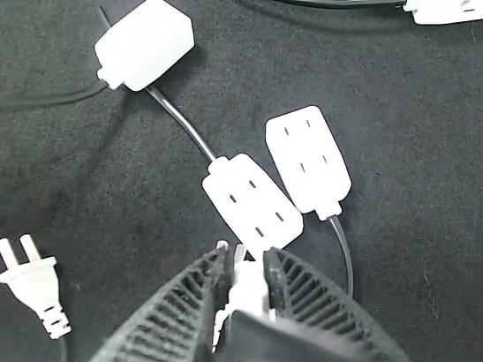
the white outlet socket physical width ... 30 millimetres.
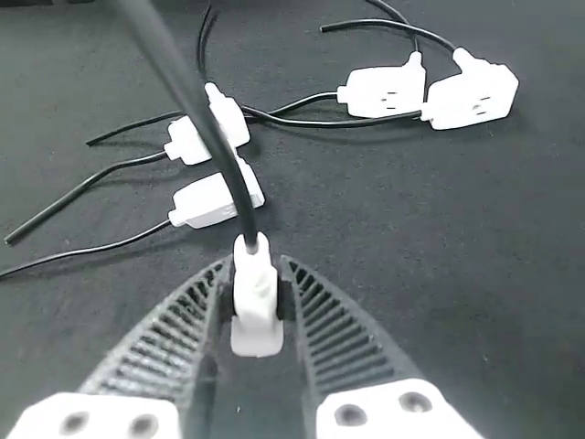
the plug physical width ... 13 millimetres.
